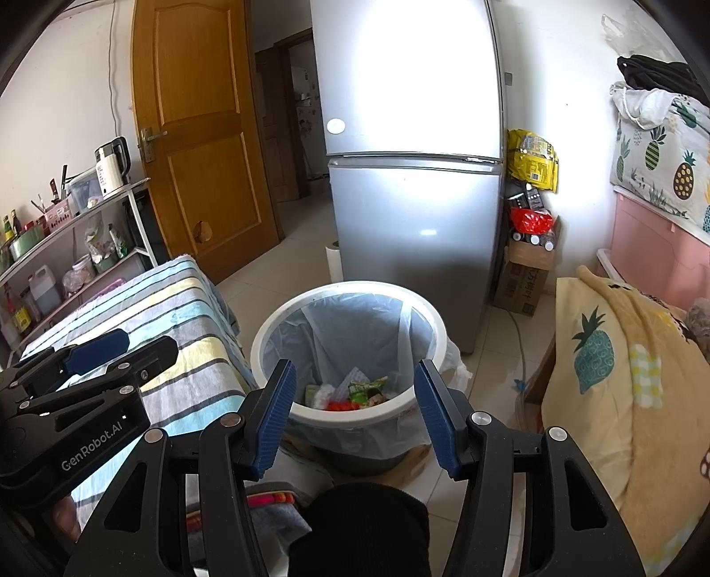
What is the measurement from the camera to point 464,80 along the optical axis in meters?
0.413

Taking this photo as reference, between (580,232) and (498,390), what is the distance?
766 mm

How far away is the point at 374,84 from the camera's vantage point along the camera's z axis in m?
0.516

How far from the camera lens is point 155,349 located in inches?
4.79

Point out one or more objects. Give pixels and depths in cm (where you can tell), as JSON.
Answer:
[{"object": "silver fridge", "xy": [413, 178], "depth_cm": 61.6}, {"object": "white-rimmed trash bin", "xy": [437, 324], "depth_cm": 32.3}, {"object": "pineapple-print blanket", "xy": [621, 390]}]

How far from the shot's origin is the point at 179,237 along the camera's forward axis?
3.937 ft

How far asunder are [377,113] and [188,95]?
115.8 cm

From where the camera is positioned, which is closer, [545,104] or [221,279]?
[545,104]

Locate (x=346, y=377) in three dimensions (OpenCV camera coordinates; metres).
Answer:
(-0.011, 0.136, 0.455)

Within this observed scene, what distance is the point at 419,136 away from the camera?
0.550 meters

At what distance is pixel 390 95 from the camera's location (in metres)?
0.518

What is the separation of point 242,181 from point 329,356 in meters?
1.428

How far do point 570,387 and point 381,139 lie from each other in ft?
2.220

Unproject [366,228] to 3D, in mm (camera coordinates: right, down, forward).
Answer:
(38, -202, 776)

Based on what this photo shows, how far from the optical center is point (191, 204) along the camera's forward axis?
1206mm

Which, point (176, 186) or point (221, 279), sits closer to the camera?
point (176, 186)

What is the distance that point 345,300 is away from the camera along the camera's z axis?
0.431 m
